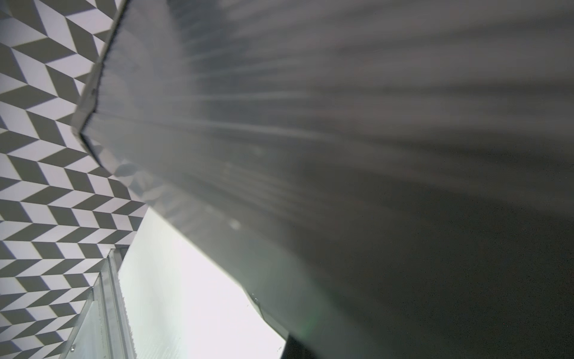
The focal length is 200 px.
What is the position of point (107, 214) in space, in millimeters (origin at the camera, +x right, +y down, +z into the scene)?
(-309, 49, 335)

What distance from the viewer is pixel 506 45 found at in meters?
0.041

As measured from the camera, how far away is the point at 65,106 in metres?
0.266

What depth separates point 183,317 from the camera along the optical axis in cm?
19.7

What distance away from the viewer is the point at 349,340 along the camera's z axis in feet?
0.143

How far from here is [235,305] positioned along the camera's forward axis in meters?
0.163

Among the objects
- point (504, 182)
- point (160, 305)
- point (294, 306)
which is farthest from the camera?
point (160, 305)

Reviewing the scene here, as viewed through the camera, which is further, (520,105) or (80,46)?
(80,46)

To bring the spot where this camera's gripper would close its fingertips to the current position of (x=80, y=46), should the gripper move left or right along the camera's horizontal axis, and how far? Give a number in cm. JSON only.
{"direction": "left", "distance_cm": 27.4}

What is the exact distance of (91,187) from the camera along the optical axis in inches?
12.36

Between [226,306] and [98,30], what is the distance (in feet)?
1.147

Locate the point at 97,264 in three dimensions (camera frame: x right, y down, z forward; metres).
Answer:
(-0.331, 0.128, 0.340)

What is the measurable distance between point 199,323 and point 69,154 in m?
0.302

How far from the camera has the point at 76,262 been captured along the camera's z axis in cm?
31.9

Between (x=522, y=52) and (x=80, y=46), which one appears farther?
(x=80, y=46)

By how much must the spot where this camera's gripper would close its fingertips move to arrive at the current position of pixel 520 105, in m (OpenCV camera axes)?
(0.042, -0.066, -0.053)

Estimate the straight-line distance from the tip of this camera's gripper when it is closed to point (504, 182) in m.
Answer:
0.086

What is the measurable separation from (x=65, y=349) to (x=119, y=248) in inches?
6.25

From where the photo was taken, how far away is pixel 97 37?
258mm

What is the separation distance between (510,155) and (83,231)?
1.556ft

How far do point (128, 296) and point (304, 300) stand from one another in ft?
1.165

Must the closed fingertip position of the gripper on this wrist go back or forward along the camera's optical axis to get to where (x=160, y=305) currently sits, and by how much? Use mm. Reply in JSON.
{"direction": "forward", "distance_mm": 131}

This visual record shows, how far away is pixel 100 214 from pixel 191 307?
264 millimetres

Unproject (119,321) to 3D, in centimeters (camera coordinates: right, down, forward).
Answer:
(-23.6, 17.5, 27.3)

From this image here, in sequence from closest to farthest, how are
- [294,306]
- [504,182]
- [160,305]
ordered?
[504,182] < [294,306] < [160,305]

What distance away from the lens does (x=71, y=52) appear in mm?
253
